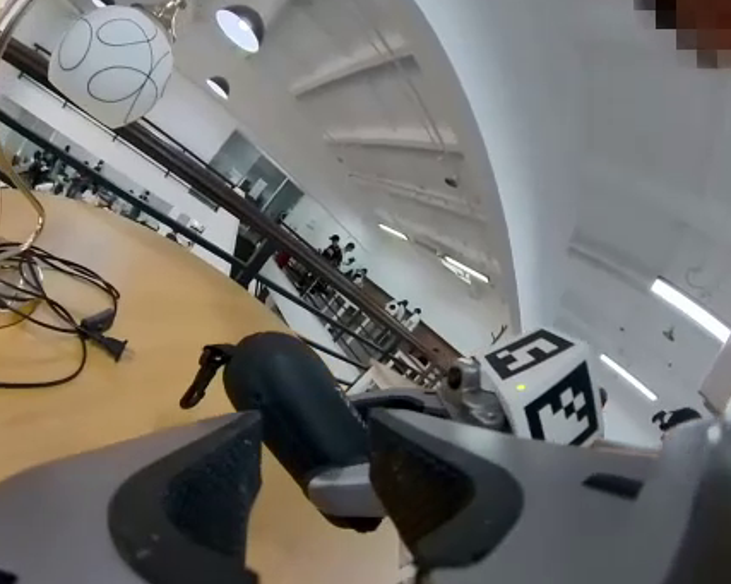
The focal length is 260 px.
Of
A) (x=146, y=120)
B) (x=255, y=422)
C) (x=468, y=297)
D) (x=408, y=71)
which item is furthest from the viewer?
(x=468, y=297)

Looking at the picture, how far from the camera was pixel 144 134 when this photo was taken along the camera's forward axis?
1.858 feet

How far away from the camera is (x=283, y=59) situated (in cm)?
370.6

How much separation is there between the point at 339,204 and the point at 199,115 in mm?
3874

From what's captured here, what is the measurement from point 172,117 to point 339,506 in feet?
21.240

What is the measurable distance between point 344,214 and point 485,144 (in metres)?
5.129

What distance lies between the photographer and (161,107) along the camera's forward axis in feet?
11.452

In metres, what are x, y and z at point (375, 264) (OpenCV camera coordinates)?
(0.261, -0.673, 6.406)

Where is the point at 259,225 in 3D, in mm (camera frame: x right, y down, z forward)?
(-426, -277, 973)

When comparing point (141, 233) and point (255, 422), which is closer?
point (255, 422)

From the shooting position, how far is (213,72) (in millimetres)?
3567

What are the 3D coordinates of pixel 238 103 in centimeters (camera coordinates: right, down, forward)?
(-247.7, -401.9, 426.1)

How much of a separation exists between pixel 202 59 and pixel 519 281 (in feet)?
21.024

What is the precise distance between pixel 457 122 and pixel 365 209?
5.142m

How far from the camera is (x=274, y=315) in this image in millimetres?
867

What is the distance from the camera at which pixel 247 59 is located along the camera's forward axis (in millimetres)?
3751

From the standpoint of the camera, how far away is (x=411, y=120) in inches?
142.99

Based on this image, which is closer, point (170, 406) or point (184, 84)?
point (170, 406)

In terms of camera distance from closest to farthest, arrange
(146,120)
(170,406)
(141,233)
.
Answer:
(170,406) < (141,233) < (146,120)

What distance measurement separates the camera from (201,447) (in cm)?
5.6

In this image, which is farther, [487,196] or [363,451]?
[487,196]

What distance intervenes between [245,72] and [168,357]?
615.8 centimetres

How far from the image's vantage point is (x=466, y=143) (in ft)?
5.081
